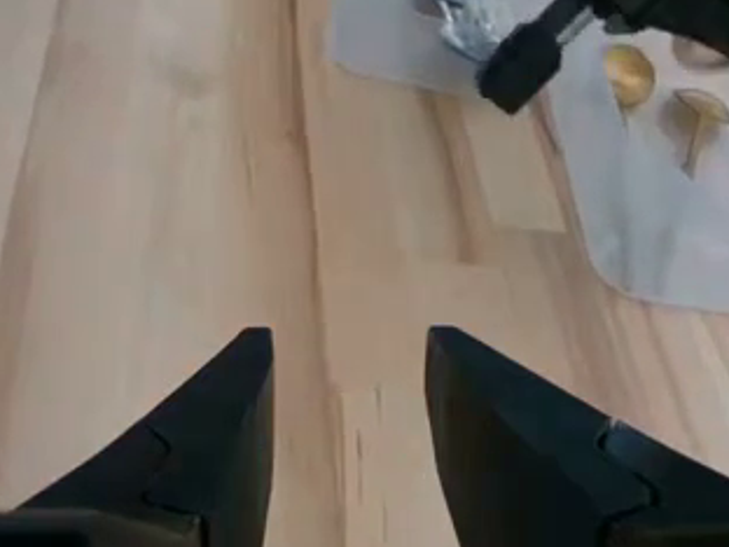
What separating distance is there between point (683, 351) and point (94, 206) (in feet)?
0.951

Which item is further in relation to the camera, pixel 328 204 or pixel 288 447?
pixel 328 204

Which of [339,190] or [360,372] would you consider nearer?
[360,372]

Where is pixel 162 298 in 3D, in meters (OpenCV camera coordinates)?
(-0.088, 0.011, 0.321)

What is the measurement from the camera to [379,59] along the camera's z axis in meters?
0.429

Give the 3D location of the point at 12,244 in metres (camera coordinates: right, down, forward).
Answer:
(-0.153, -0.012, 0.314)

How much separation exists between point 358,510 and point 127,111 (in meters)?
0.223

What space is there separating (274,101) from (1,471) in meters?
0.231

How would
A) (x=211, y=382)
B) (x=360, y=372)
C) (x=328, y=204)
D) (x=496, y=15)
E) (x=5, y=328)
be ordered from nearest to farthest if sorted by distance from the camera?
(x=211, y=382)
(x=5, y=328)
(x=360, y=372)
(x=328, y=204)
(x=496, y=15)

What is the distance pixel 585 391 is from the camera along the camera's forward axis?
1.170ft

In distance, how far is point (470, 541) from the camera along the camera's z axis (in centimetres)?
9.3

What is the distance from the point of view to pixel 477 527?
0.090 metres

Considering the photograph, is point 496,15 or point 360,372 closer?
point 360,372

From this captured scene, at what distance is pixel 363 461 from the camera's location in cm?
30.7

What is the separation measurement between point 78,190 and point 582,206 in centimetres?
25.9

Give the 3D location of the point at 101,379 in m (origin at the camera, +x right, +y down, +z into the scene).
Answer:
(-0.105, 0.042, 0.294)

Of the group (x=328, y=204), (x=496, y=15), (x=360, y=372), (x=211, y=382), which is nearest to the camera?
(x=211, y=382)

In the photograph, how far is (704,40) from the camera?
1.058 ft

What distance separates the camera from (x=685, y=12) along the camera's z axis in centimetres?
31.3

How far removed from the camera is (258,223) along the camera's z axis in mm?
357

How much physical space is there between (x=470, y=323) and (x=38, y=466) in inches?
7.70

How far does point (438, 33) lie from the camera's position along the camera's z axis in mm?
417

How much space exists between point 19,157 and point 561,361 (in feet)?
0.885
